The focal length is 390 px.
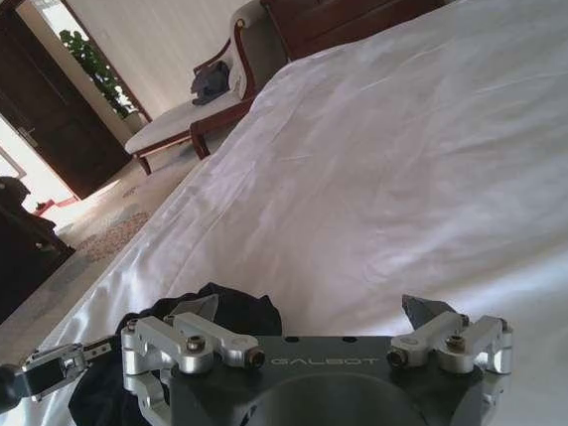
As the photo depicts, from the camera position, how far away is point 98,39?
411.7 centimetres

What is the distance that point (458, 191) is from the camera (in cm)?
47.6

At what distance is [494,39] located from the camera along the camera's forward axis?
0.777 m

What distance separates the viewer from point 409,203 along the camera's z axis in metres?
0.503

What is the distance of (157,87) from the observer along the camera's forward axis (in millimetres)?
4268

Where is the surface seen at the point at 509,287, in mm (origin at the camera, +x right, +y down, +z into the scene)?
(203, 67, 343)

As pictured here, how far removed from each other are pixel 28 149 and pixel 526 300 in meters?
5.131

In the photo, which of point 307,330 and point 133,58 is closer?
point 307,330

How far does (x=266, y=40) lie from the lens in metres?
3.068

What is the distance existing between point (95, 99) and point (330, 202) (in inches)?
207.28

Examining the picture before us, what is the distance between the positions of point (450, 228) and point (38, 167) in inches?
202.41

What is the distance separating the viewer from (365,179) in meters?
0.599

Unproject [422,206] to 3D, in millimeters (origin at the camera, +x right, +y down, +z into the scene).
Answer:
(175, -9, 488)

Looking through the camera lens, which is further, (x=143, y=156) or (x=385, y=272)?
(x=143, y=156)

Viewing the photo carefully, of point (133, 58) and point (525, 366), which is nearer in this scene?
point (525, 366)

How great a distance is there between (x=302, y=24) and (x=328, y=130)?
2.352 meters

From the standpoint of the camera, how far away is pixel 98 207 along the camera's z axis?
13.260 feet
